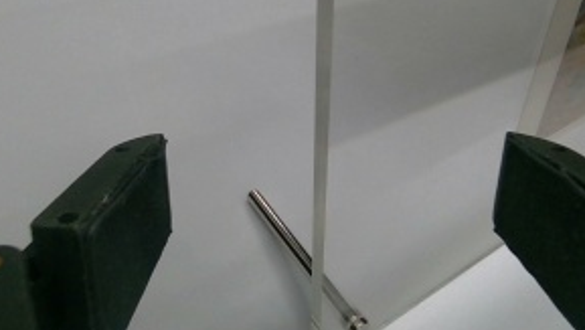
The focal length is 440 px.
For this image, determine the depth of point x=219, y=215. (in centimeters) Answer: Somewhere near 18.0 centimeters.
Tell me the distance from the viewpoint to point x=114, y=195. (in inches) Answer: Point x=114, y=195 sits about 2.9 inches away.
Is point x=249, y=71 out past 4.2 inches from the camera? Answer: yep
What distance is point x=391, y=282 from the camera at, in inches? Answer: Around 5.6 inches.
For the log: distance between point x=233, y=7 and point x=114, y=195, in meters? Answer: ~0.228 meters
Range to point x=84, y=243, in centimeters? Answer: About 6.5 centimeters.
